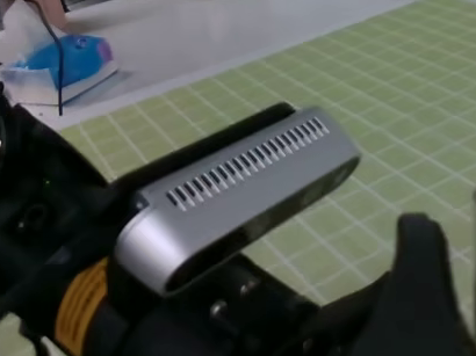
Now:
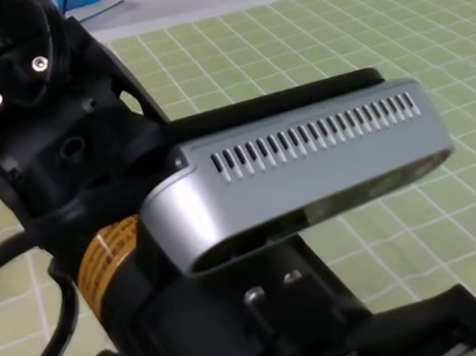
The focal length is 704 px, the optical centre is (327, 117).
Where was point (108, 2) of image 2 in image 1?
[102, 75]
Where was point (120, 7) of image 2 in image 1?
[114, 78]
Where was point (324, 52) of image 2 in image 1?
[319, 101]
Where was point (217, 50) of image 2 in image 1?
[214, 110]
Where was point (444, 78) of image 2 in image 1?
[438, 115]
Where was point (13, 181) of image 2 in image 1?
moved
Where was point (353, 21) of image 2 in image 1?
[344, 67]
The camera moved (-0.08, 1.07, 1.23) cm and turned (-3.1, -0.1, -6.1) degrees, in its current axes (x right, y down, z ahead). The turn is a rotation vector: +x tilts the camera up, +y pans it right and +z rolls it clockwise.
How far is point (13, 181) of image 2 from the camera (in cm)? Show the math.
In image 1: it moved, so can't triangulate
Estimated depth ≈ 27.1 cm
